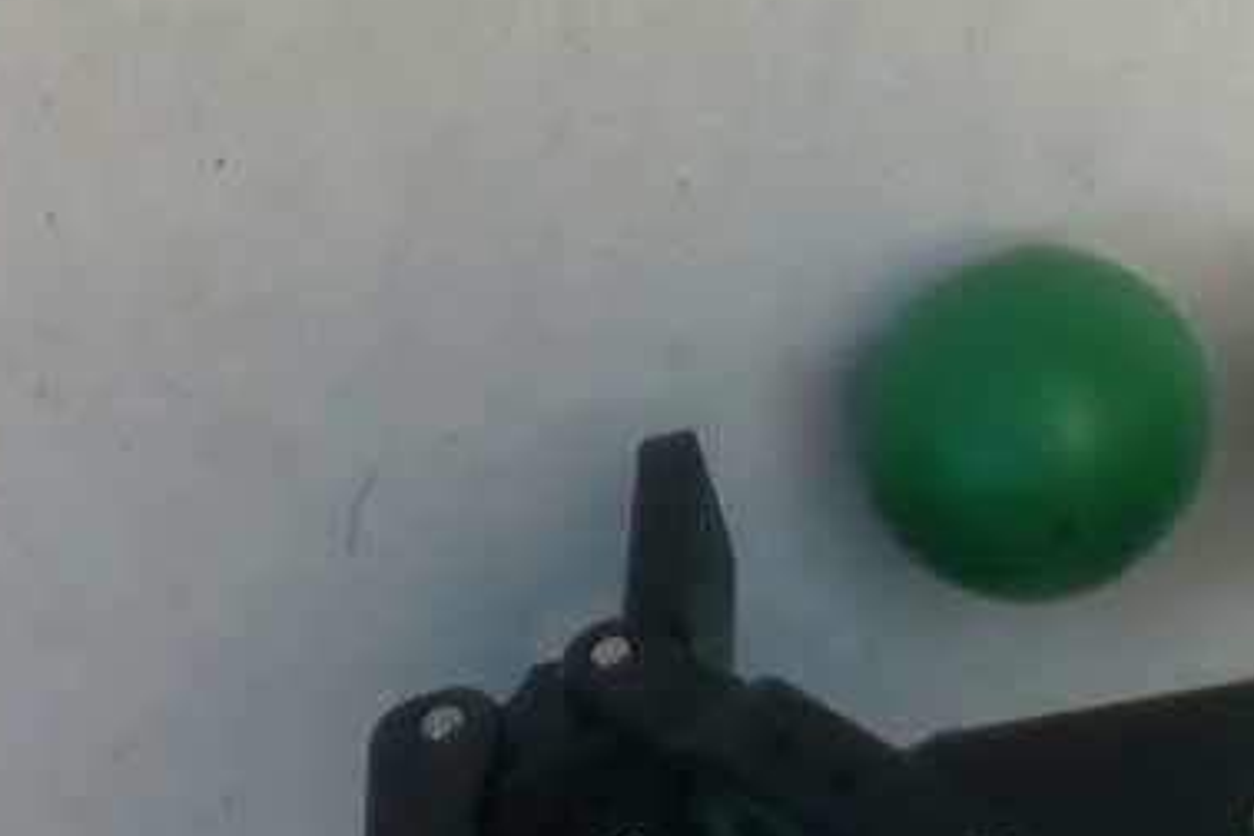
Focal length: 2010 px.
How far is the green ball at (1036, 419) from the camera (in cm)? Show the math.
True size ≈ 4.2 cm
Edge pixels: (1036, 250), (1036, 598)
Size in the image = 598 − 250 = 348 px
Distance from the camera = focal length × true size / size in the image = 2010 × 4.2 / 348 = 24.3 cm
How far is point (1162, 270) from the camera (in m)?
0.262
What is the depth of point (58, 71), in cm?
24.1
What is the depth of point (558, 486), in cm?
27.8
